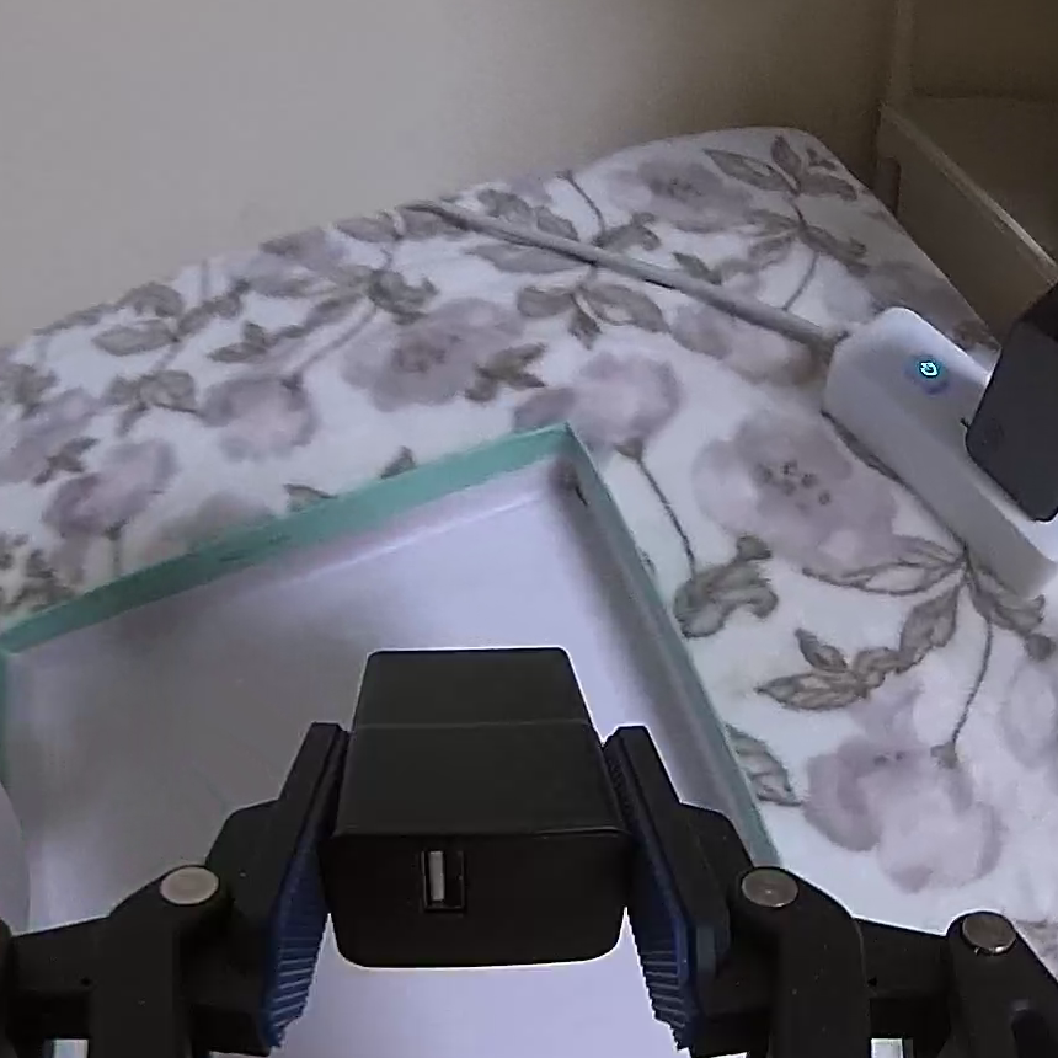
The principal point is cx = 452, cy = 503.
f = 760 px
- Estimate where the white power strip is relative to the camera in 3D, returning x, y, z in centimeters with axes x right, y down, z forward.
= (16.5, -3.5, 22.2)
